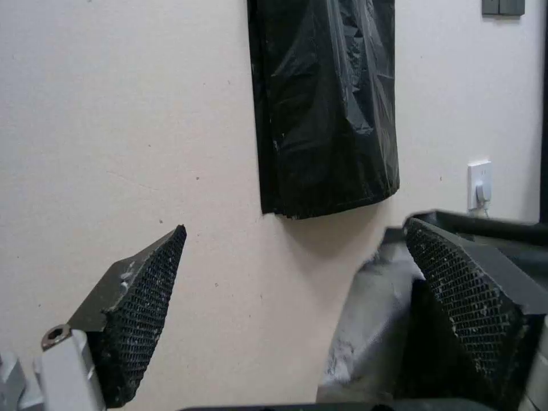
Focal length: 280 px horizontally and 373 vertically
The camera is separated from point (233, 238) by 48.1cm.
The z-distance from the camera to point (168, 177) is 43.1cm.
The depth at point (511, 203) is 77.7cm.
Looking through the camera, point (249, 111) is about 47.1cm away.
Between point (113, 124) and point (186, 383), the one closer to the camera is point (113, 124).
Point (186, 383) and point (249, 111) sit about 36.1cm from each other.
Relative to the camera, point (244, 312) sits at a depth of 50.3cm.
